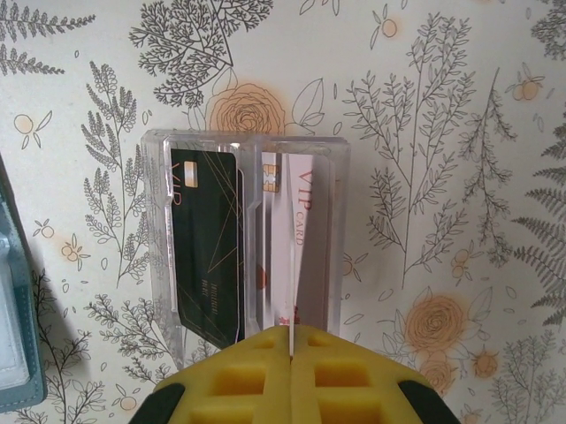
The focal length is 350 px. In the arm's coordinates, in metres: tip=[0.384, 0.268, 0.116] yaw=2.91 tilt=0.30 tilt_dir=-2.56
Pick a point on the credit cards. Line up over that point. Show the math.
Credit cards: at (208, 239)
Where the gripper would land: (262, 271)
Offset right in the image ≈ -0.021 m
Offset up in the image ≈ 0.011 m
Image right, in the arm's axes = (cos(yaw), sin(yaw)) = (cos(2.91), sin(2.91)) = (-0.973, 0.230)
Image up, in the arm's axes = (-sin(yaw), cos(yaw)) = (-0.230, -0.973)
Move = offset right × image right + offset up × image up = -0.021 × (-0.973, 0.230) + 0.011 × (-0.230, -0.973) = (0.018, -0.016) m
Goal = tip + move = (0.384, 0.268) + (0.018, -0.016) = (0.402, 0.252) m
Distance to move = √(0.018² + (-0.016)²) = 0.024 m
Lined up to begin with (within 0.02 m)? 0.024 ≥ 0.02, so no
